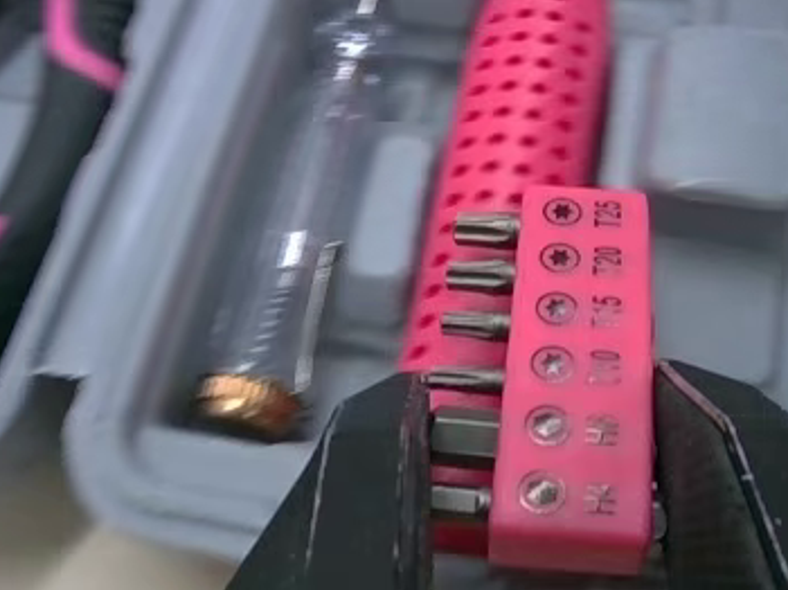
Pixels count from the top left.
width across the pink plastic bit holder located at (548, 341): 1.6 cm
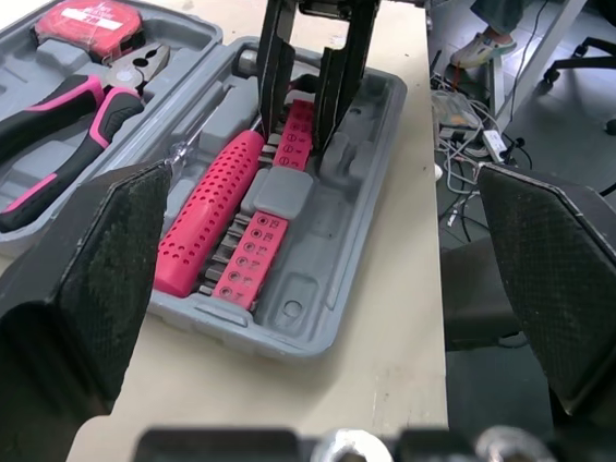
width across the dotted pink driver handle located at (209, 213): 2.1 cm
